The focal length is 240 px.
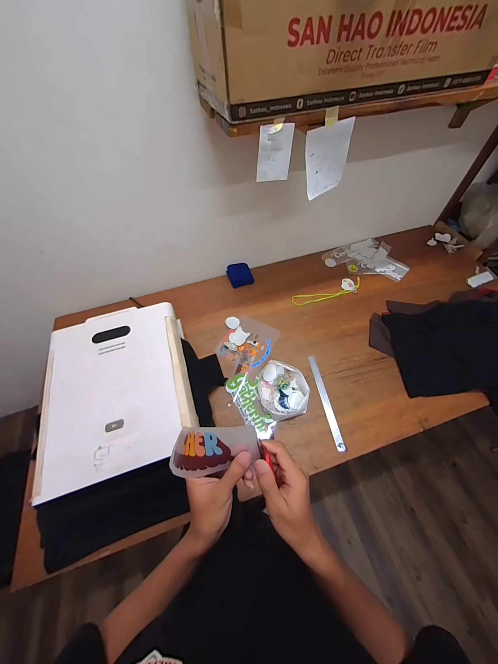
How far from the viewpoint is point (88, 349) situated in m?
0.753

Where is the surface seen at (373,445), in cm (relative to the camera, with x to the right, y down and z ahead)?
(39.3, 35.6, 74.7)

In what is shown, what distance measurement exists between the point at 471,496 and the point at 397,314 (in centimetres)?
125.8

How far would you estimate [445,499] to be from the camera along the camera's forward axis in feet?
4.314

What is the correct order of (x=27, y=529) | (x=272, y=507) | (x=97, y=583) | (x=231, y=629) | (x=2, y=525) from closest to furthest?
(x=272, y=507)
(x=231, y=629)
(x=27, y=529)
(x=2, y=525)
(x=97, y=583)

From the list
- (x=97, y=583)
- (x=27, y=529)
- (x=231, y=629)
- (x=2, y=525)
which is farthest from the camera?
(x=97, y=583)

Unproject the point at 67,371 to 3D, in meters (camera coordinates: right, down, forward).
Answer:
(-0.544, 0.120, 0.710)

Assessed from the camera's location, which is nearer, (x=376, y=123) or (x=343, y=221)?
(x=376, y=123)

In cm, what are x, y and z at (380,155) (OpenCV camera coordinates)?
(59.0, -79.3, 106.3)

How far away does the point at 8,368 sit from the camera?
4.646 ft

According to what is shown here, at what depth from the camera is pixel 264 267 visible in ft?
3.922

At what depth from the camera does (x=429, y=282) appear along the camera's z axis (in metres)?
1.101

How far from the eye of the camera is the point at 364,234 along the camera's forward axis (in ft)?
4.175

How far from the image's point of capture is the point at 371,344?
0.946 m

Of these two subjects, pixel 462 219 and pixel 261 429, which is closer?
pixel 261 429

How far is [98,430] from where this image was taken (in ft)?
2.062

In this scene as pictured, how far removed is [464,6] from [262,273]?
866 mm

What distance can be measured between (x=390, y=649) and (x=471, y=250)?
1.555 meters

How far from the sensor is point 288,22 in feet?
1.266

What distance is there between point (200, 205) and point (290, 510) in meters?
1.031

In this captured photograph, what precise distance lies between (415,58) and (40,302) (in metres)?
1.782

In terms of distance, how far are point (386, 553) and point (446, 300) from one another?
128.2cm

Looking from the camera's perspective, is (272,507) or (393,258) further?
(393,258)
